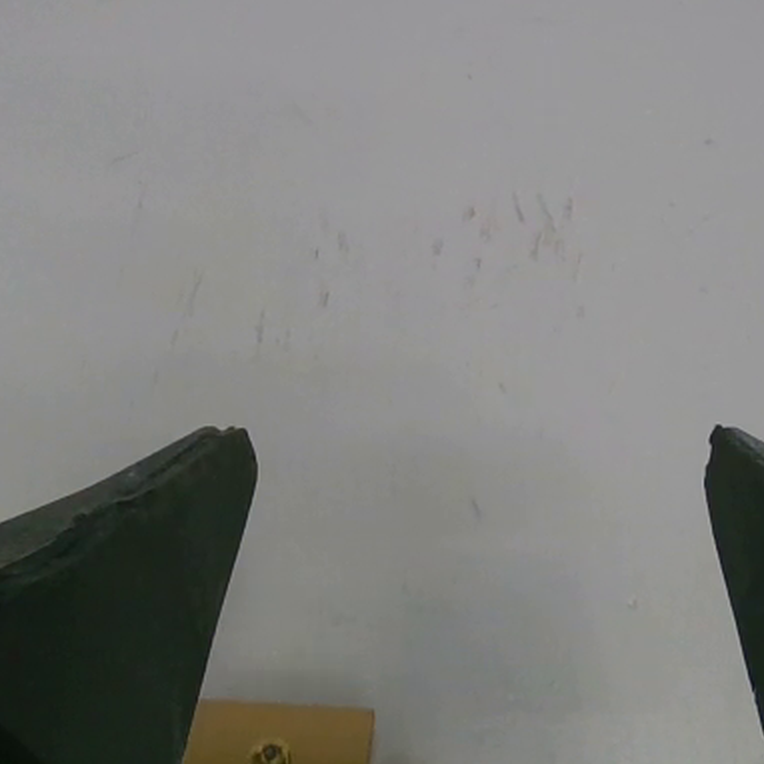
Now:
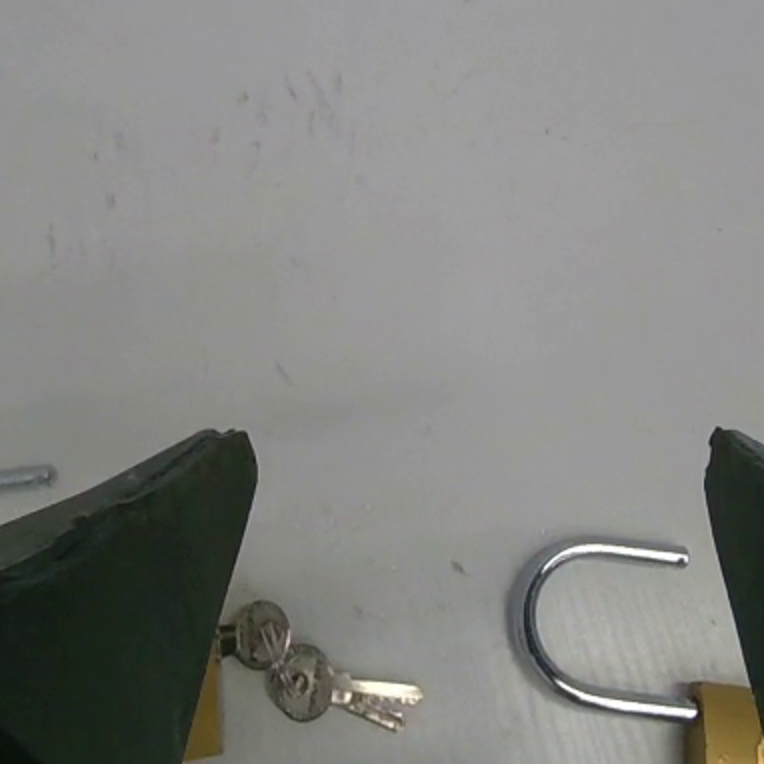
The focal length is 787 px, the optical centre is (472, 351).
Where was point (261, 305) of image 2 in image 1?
[461, 429]
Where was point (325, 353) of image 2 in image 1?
[525, 493]
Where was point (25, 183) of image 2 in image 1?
[245, 269]
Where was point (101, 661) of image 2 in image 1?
on the gripper
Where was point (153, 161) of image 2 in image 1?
[371, 264]
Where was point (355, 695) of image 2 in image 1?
out of view
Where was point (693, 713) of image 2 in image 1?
out of view
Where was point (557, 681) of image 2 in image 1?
out of view
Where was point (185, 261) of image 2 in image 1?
[389, 370]
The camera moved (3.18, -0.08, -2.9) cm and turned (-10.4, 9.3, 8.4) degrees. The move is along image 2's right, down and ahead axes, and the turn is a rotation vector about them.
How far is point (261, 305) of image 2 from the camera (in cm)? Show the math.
In image 1: (461, 429)
Lens distortion: small
With the camera's turn undone = (461, 429) rotated by (10.4, -9.3, -8.4) degrees = (333, 296)
Parallax in x = 333 - 261 = 72 px
Pixels from centre = 333 - 472 = -139 px
Depth = (focal length × move right - pixels from centre × move ahead) / parallax = (787 × 3.18 - (-139) × (-2.9)) / 72 = (2502.66 - 403.1) / 72 = 2099.56 / 72 = 29.2 cm
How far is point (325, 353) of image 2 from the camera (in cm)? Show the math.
In image 1: (525, 493)
Lens distortion: small
With the camera's turn undone = (525, 493) rotated by (10.4, -9.3, -8.4) degrees = (407, 349)
Parallax in x = 407 - 325 = 82 px
Pixels from centre = 407 - 472 = -65 px
Depth = (focal length × move right - pixels from centre × move ahead) / parallax = (787 × 3.18 - (-65) × (-2.9)) / 82 = (2502.66 - 188.5) / 82 = 2314.16 / 82 = 28.2 cm
